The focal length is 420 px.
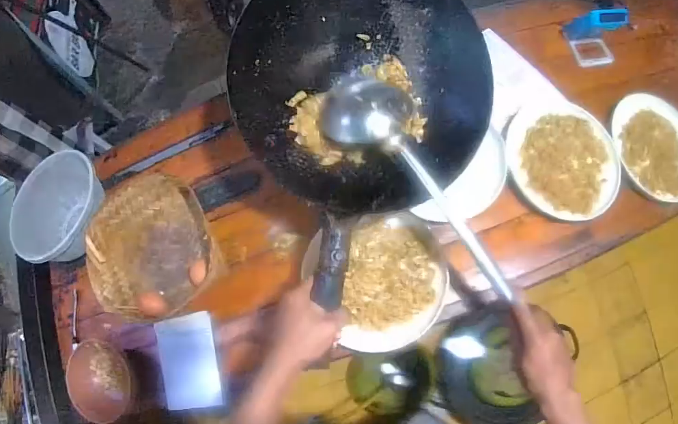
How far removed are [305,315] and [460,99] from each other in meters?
0.370

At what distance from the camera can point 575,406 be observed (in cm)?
40.6

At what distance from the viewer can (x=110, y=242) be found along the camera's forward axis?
68.3cm

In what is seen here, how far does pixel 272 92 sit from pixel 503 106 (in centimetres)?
40.9

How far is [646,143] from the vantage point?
62.7 cm

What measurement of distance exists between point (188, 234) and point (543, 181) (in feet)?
1.981

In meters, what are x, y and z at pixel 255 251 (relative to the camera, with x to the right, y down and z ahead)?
(-0.137, 0.064, 0.680)

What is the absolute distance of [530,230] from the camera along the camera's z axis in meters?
0.629

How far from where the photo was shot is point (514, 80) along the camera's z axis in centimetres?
71.9

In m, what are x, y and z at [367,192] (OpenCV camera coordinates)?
(0.040, -0.027, 0.592)

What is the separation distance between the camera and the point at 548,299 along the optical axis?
126.1 cm

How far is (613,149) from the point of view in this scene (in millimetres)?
631

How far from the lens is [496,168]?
0.644m

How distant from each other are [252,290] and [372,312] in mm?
195

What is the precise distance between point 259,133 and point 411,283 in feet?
1.013

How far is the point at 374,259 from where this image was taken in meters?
0.623

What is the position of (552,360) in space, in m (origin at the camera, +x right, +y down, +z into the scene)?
(0.267, 0.176, 0.448)
